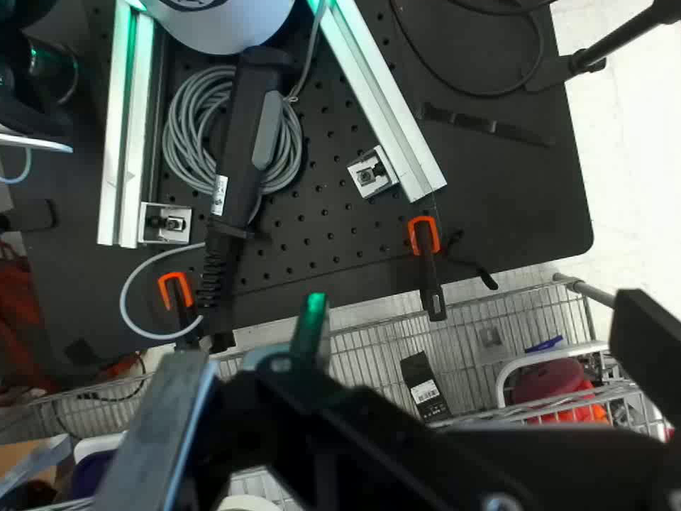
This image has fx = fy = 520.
Query: Is the spot at column 576, row 176 farther from the camera than the spot at column 160, row 387?
A. No B. Yes
Result: B
Query: Find the distance between the spot at column 354, row 151 and the spot at column 675, row 341.
A. 9.9 inches B. 17.5 inches
Result: B
Query: Is the spot at column 675, row 341 further away from the camera than the spot at column 354, row 151?
A. Yes B. No
Result: B
Query: the depth at the spot at column 638, row 175?
A. 100.4 inches B. 22.0 inches C. 47.0 inches D. 214.4 inches
Result: C
Query: What's the depth of the spot at column 512, row 156 in this frame?
A. 35.5 inches B. 60.8 inches C. 20.7 inches
Result: C
Query: Compute the norm of the vector from the spot at column 160, row 387 to the spot at column 512, row 156.
A. 27.8 inches B. 40.3 inches C. 19.1 inches
Result: C
Query: What is the depth value of the spot at column 141, row 152?
A. 21.0 inches B. 3.7 inches C. 6.6 inches D. 11.7 inches
Result: A
Query: Taking depth into account, what's the distance between the spot at column 141, row 152 and the spot at column 576, row 176?
A. 37.3 inches B. 17.3 inches
Result: B
